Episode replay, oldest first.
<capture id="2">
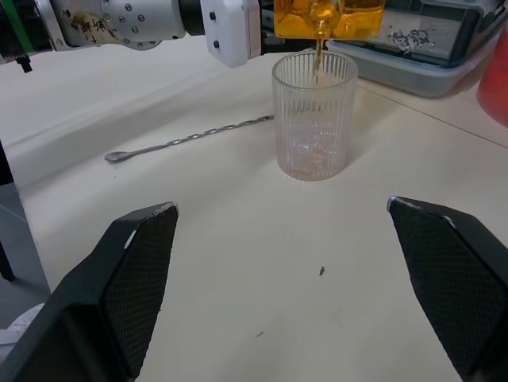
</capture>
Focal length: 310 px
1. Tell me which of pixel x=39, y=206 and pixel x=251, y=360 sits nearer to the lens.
Pixel x=251, y=360 is nearer the lens.
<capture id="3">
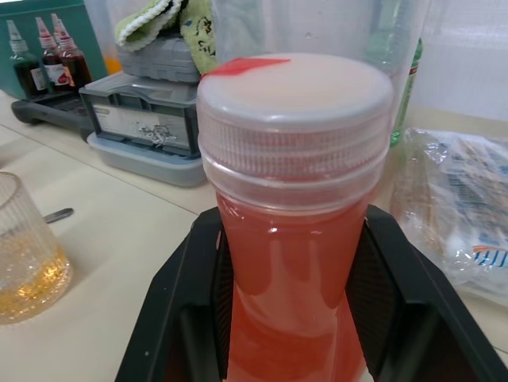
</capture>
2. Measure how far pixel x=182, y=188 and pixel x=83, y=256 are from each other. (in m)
0.123 meters or so.
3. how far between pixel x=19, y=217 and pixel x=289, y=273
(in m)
roughly 0.216 meters
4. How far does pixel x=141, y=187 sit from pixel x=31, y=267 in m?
Somewhere around 0.156 meters.
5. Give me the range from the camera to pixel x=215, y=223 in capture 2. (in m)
Close to 0.256 meters.
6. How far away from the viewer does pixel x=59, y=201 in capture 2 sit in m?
Roughly 0.285 meters from the viewpoint.
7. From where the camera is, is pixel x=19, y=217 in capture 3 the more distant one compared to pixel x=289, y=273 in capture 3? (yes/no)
Yes
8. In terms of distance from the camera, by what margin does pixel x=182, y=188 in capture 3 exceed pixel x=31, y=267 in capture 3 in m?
Close to 0.138 meters.
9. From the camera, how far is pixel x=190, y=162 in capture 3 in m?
Depth: 0.338 meters.
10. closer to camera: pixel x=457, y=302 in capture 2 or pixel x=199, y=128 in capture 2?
Pixel x=457, y=302 in capture 2, it seems.
